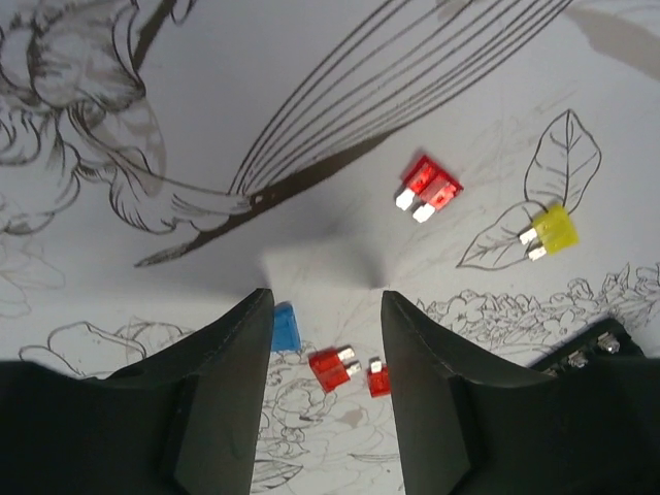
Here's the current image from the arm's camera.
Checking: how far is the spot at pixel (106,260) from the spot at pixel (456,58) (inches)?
5.2 inches
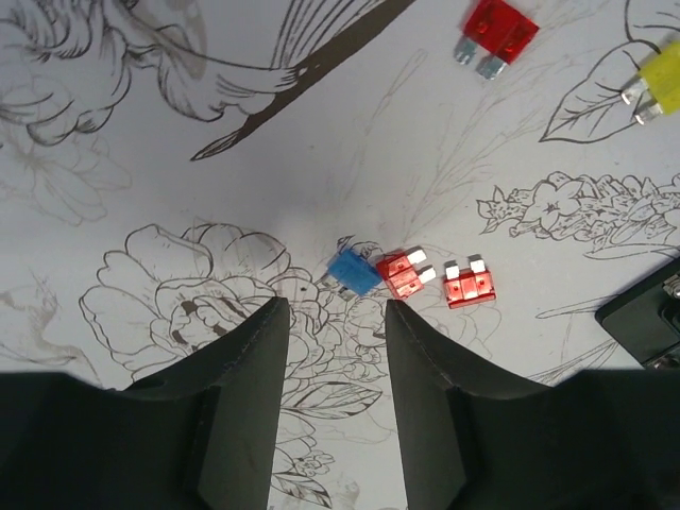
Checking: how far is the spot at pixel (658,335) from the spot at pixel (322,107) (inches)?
6.5 inches
